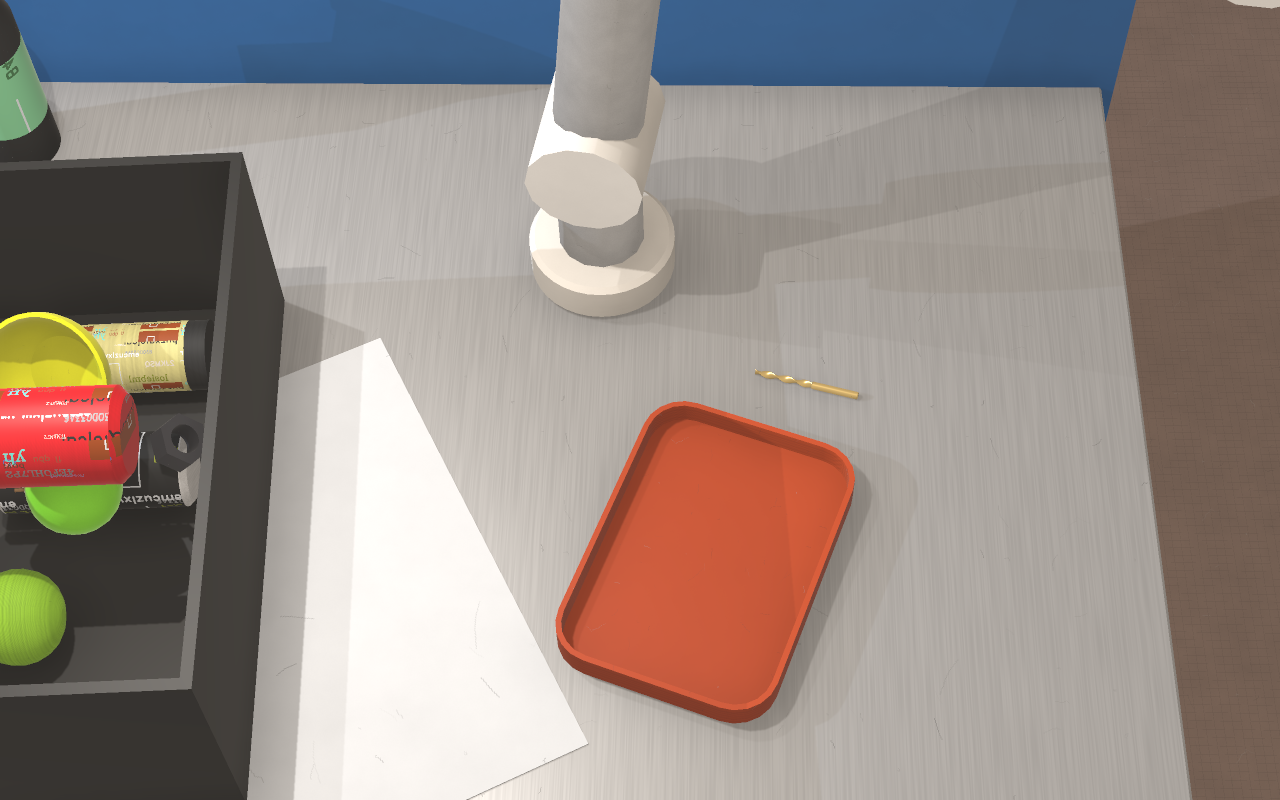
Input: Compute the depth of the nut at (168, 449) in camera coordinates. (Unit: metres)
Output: 1.36 m
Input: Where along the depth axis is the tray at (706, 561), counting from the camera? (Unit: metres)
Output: 1.39 m
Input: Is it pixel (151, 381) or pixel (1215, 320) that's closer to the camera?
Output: pixel (151, 381)
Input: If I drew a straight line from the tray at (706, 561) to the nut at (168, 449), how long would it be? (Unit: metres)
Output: 0.37 m
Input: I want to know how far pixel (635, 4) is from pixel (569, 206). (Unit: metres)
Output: 0.19 m
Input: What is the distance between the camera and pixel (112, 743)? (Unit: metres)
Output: 1.22 m
